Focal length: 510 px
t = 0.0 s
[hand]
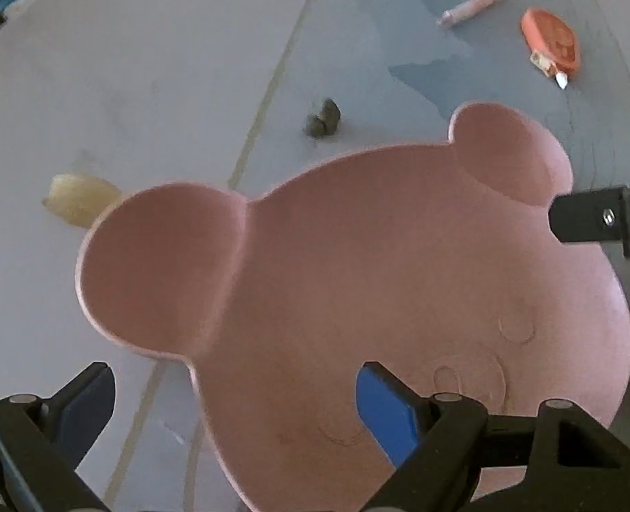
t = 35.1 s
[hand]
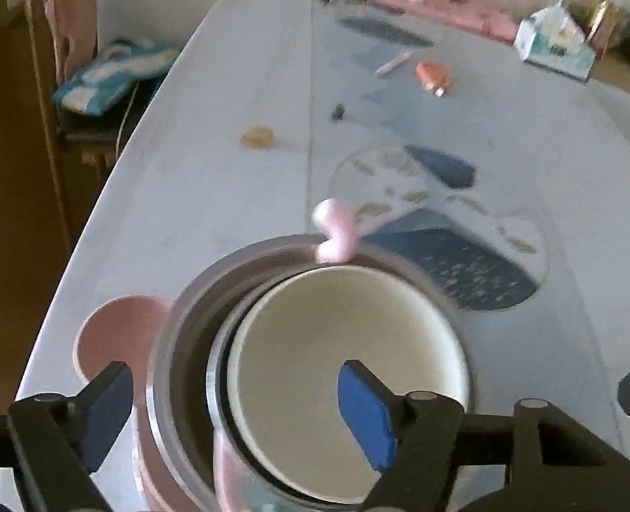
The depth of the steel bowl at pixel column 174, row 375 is 26.0cm.
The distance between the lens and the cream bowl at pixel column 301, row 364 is 23.9cm.
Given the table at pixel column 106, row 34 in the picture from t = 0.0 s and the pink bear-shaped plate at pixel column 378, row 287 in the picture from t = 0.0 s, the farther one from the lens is the table.
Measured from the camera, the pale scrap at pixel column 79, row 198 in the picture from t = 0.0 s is 20.9cm away.
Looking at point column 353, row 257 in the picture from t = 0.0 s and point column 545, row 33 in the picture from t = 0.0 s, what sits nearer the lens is point column 353, row 257 in the picture from t = 0.0 s.
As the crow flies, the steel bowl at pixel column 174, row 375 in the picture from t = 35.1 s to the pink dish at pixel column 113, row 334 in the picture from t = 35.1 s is 6.0cm.
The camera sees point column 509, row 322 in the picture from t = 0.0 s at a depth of 22.8cm.
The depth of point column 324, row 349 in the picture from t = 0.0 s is 20.4cm.
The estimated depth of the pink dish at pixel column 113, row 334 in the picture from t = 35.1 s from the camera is 29.2cm.
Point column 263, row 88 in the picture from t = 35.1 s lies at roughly 64.6cm from the camera.
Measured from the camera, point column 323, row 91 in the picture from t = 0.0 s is 28.5cm away.
